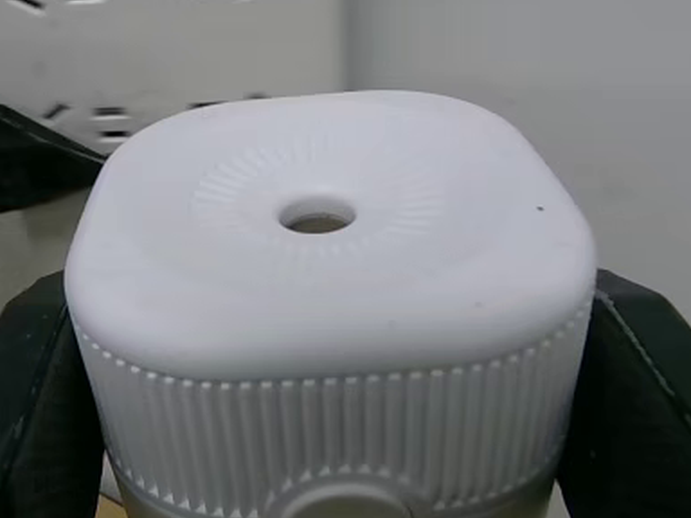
Tell me the distance between the point at column 229, row 339 and the mosquito repellent heater at column 323, row 331.
Answer: About 0.8 centimeters, straight-line.
What depth does the camera see the mosquito repellent heater at column 323, row 331 at?
Answer: 6.3 centimeters, roughly.
Distance from the point at column 481, row 475 to the point at column 251, row 234?
Answer: About 3.4 centimeters, straight-line.
From this vantage point, how far off is the point at column 477, row 367?
Answer: Close to 6.6 centimeters.
Say the depth of the point at column 229, row 339.
Answer: The depth is 6.2 centimeters.
